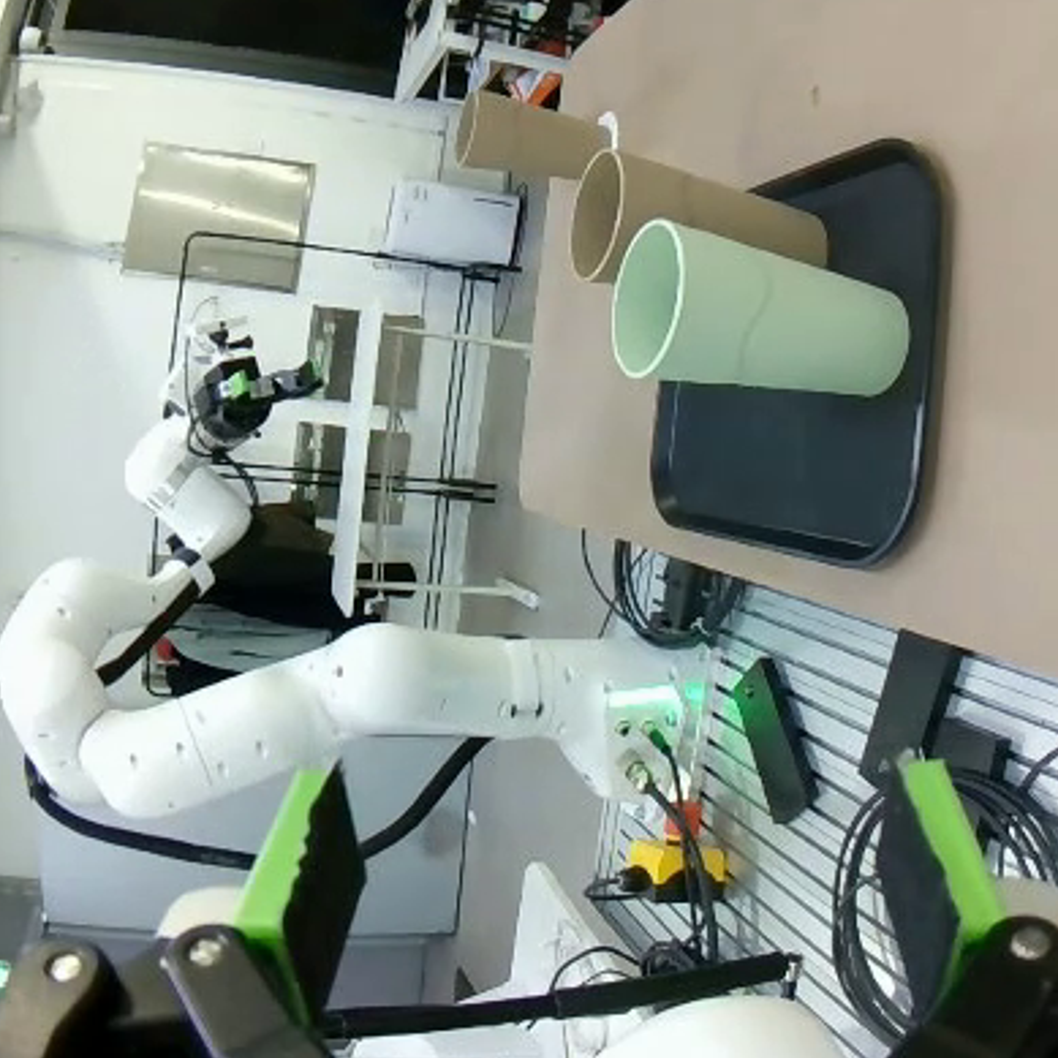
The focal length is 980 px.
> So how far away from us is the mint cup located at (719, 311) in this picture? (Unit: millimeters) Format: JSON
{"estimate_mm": 484}
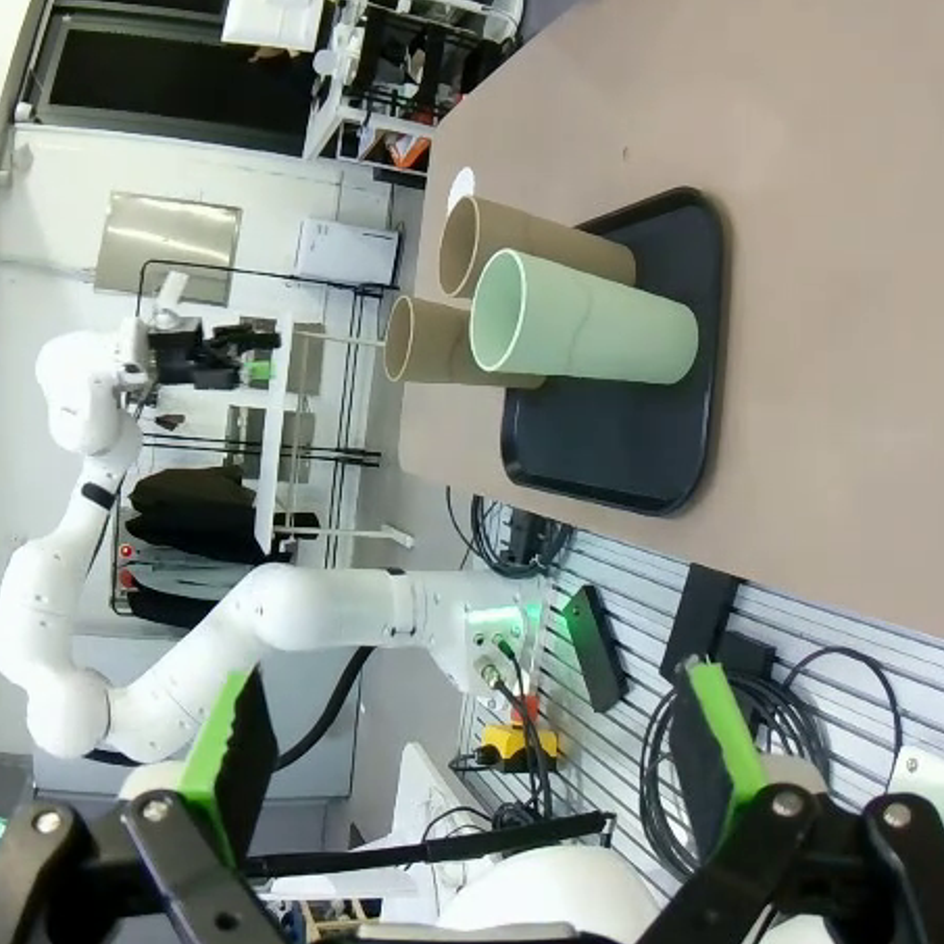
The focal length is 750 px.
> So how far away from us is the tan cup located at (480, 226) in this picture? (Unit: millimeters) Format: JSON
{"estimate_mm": 556}
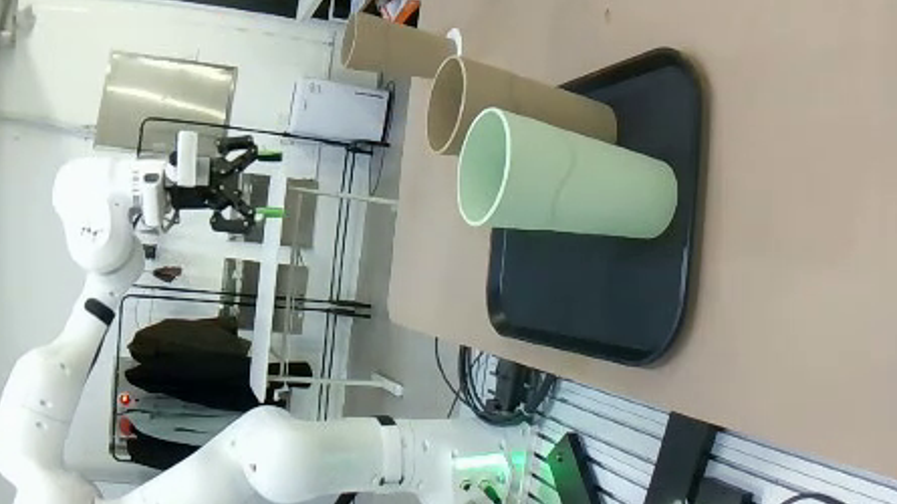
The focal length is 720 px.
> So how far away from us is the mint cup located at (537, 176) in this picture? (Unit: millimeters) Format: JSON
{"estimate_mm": 484}
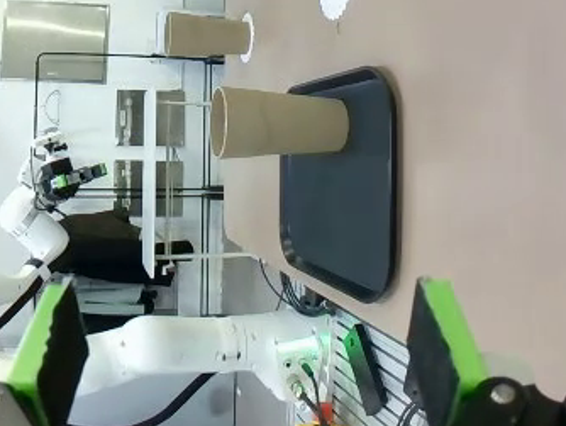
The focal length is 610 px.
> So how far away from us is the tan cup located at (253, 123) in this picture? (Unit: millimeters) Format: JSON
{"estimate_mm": 687}
